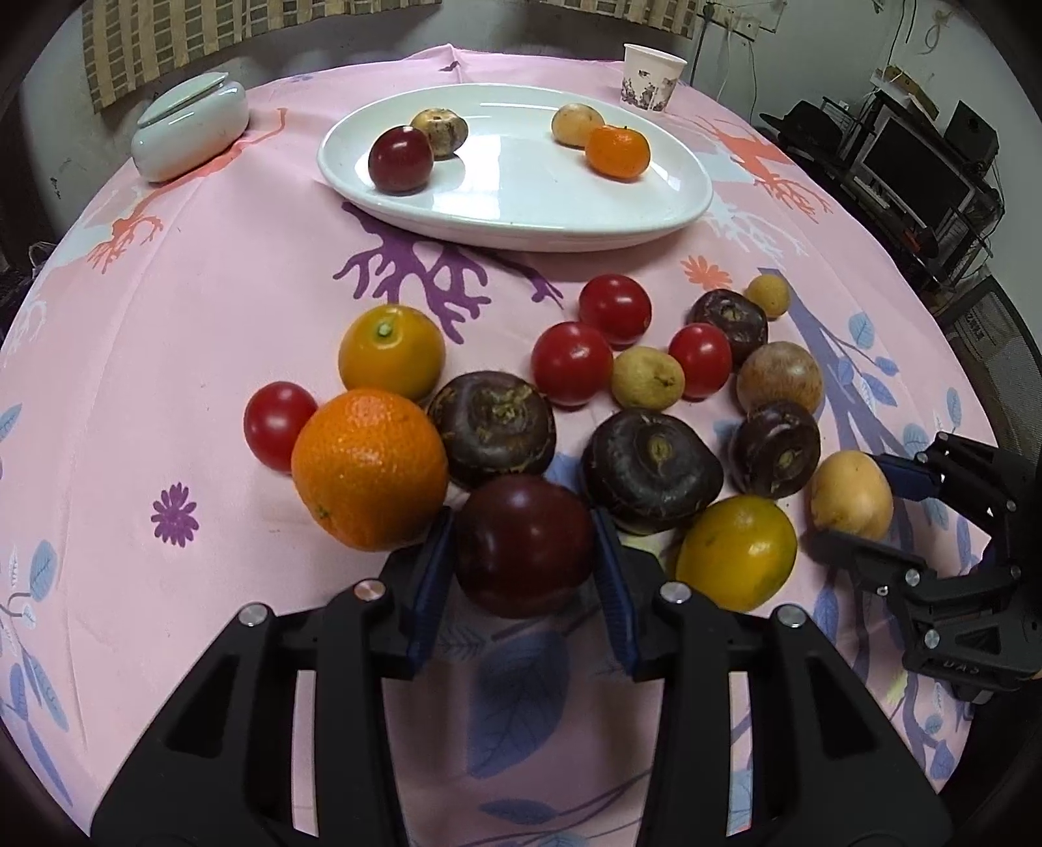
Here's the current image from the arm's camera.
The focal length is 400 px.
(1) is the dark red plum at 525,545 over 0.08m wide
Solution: no
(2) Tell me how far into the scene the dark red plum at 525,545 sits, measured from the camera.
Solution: approximately 0.09m
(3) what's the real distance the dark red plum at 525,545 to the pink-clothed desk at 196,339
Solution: approximately 0.18m
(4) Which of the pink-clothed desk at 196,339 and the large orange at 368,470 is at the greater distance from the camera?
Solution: the pink-clothed desk
